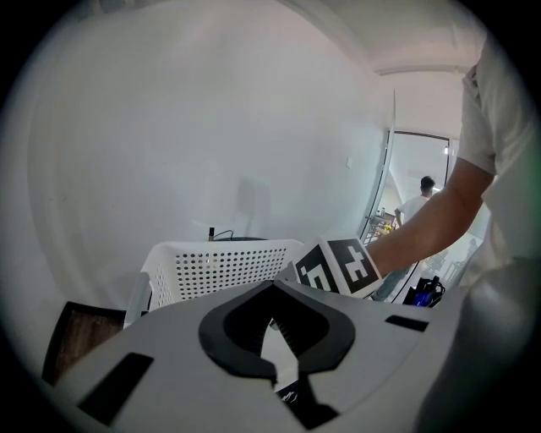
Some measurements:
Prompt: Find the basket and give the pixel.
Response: x=210, y=267

